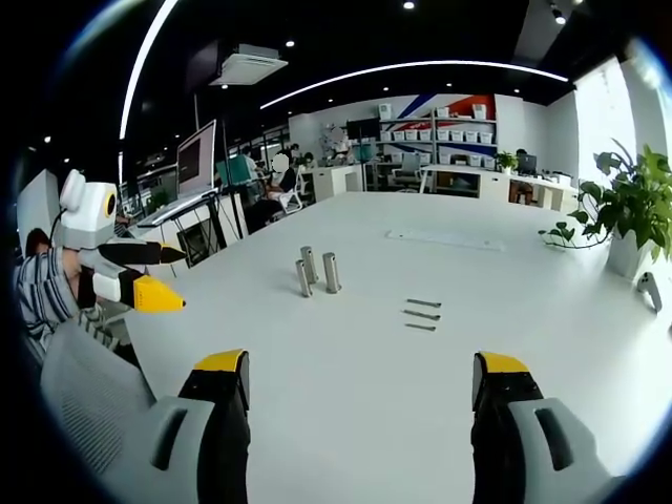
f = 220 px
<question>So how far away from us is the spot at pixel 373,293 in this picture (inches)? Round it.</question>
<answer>The depth is 14 in.</answer>
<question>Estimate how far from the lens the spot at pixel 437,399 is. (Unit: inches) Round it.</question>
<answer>Close to 7 in.</answer>
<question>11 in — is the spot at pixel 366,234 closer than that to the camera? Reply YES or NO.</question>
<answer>NO</answer>
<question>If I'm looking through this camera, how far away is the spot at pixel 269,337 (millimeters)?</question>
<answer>Approximately 274 mm.</answer>
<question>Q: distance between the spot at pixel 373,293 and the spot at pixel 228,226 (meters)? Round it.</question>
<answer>I get 1.99 m.</answer>
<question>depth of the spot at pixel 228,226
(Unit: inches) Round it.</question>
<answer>75 in from the camera.</answer>
